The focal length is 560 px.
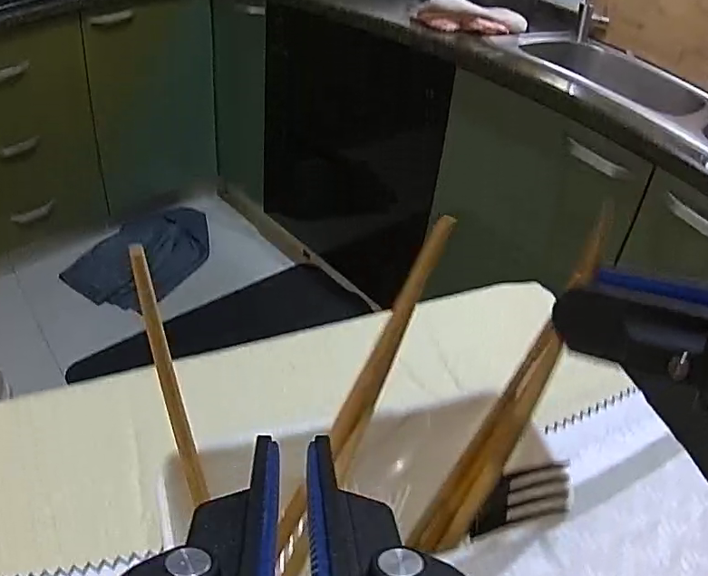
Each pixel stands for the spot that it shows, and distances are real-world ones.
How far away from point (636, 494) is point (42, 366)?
1.35m

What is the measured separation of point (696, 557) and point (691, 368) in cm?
33.4

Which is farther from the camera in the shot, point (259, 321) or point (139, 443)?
point (259, 321)

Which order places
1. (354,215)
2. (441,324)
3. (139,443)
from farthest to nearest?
1. (354,215)
2. (441,324)
3. (139,443)

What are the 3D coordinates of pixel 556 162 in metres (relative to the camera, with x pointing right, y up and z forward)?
(0.337, 0.208, 0.869)

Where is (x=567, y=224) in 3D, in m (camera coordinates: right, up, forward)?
(0.363, 0.110, 0.898)

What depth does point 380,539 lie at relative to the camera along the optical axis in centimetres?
8.8

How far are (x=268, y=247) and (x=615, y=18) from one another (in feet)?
3.94

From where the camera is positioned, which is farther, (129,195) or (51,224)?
(129,195)

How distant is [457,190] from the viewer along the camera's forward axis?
1068mm

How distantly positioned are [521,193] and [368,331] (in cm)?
60.2

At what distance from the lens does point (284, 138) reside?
1.46 m

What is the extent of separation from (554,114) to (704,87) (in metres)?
0.51

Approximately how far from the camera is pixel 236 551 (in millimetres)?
81

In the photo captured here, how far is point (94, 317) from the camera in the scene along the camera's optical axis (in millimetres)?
1412

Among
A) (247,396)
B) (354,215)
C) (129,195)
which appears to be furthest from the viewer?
(129,195)

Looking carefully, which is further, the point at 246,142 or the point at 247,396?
the point at 246,142

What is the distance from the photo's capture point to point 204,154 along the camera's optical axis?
1.75 m

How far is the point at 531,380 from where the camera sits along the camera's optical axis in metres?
0.20

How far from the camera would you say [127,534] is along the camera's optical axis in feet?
0.99

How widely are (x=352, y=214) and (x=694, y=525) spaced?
1124 mm

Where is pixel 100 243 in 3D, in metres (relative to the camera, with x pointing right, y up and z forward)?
(-0.798, 0.149, 1.635)

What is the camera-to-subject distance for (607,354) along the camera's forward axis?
12.8cm
